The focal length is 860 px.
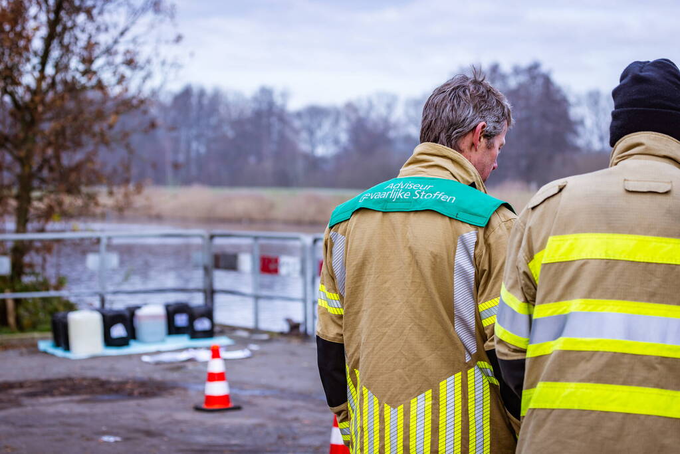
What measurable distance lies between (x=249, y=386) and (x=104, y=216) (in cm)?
510

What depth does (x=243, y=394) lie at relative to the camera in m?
7.73

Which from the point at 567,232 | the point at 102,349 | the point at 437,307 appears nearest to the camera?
the point at 567,232

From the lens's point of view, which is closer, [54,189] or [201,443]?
[201,443]

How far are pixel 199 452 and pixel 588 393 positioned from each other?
427 cm

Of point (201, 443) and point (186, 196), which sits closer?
point (201, 443)

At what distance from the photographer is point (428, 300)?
2.56 m

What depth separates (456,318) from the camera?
8.43ft

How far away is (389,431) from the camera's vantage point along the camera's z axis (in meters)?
2.59

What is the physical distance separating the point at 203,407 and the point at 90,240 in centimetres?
554

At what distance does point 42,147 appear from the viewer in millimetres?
11219

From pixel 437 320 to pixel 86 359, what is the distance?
744 cm

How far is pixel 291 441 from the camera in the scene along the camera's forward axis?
245 inches

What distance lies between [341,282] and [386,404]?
45 centimetres

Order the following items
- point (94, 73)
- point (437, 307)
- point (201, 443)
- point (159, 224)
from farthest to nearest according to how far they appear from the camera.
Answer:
point (159, 224)
point (94, 73)
point (201, 443)
point (437, 307)

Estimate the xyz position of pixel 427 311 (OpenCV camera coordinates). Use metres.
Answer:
(0.26, 0.25, 2.56)

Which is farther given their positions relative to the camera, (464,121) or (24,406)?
(24,406)

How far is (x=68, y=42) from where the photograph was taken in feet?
37.7

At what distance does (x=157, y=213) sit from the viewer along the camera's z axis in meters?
43.1

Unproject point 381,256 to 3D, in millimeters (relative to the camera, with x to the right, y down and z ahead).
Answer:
(130, 93, 2656)

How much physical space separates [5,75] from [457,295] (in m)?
9.77

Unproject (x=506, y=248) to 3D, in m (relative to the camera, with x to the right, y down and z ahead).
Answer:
(0.48, 0.06, 2.50)

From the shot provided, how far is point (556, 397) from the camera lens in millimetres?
2131
